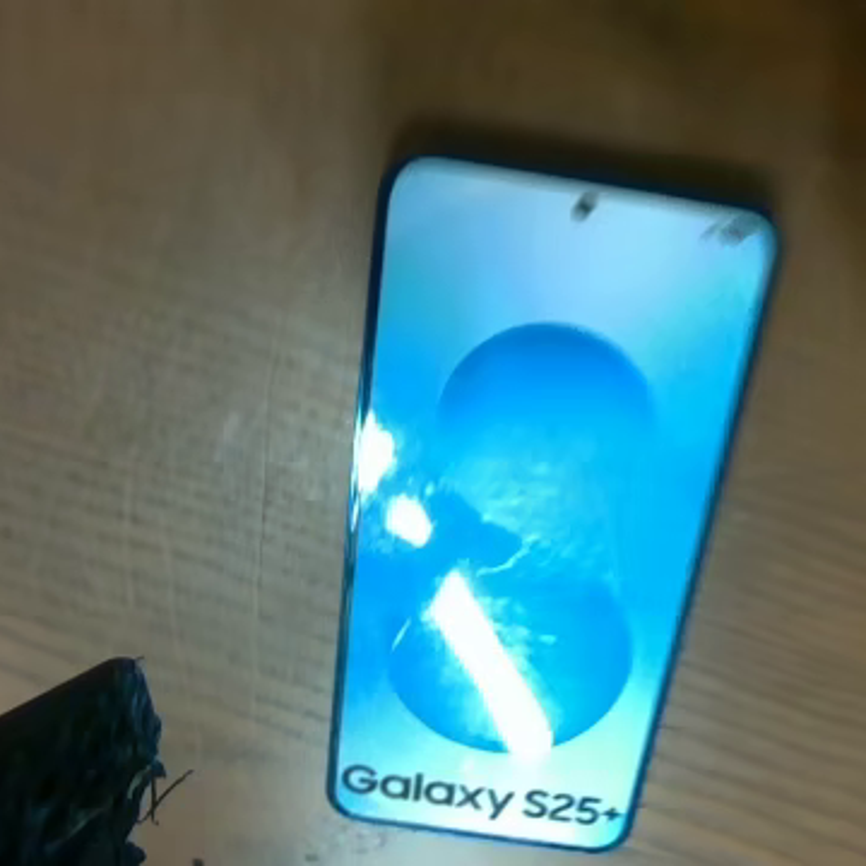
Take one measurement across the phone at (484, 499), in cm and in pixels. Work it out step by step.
Physical size ≈ 7.3 cm
Opposite edges: (351, 479), (705, 534)
Size in the image = √((705 - 351)² + (534 - 479)²) = 358 px
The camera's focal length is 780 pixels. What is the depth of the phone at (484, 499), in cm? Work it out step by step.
Depth = focal length · physical size / size in the image = 780 · 7.3 / 358 = 15.9 cm
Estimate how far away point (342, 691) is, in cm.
17.5
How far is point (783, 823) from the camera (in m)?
0.199
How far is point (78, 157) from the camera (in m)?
0.146
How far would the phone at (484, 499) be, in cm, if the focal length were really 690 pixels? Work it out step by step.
Depth = focal length · physical size / size in the image = 690 · 7.3 / 358 = 14.1 cm
